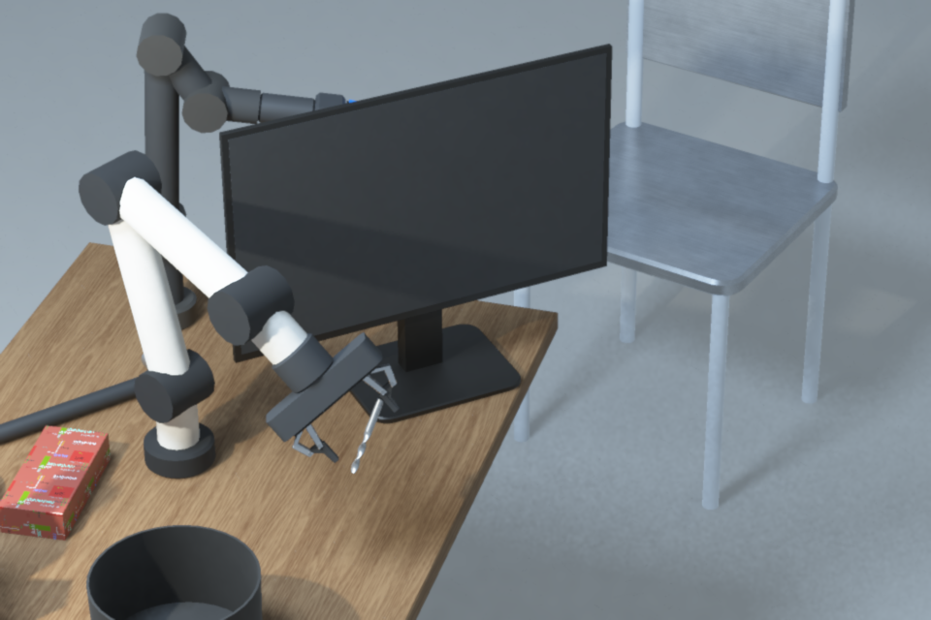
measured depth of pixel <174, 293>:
12.3 feet
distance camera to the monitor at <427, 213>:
11.6 feet
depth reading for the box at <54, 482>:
11.1 feet
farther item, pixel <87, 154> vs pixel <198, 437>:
Pixel <87, 154>
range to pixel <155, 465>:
11.3 feet
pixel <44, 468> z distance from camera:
11.2 feet
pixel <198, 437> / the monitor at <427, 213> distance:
1.4 feet
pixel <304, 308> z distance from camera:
11.5 feet
